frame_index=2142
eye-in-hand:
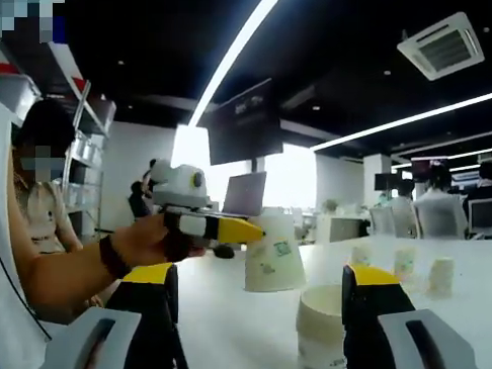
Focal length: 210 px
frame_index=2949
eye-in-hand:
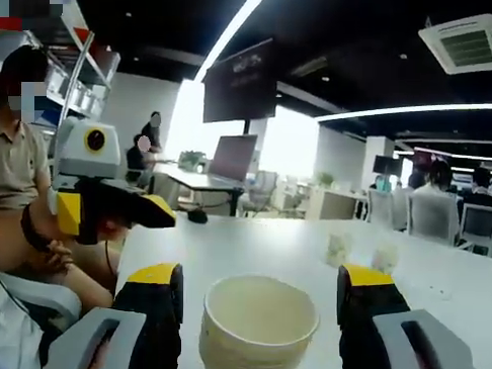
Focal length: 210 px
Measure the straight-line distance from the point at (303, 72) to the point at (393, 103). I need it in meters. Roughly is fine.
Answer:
2.3
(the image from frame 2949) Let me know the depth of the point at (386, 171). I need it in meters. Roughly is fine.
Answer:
4.2
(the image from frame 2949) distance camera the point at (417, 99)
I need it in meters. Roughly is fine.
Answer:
3.2
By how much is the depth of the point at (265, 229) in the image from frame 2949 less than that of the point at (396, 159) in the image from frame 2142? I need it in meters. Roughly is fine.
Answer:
4.7
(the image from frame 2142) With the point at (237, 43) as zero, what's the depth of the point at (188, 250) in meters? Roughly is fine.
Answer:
-1.7
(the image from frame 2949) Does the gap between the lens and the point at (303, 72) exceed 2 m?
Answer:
Yep
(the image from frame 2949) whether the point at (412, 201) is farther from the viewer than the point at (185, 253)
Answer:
Yep
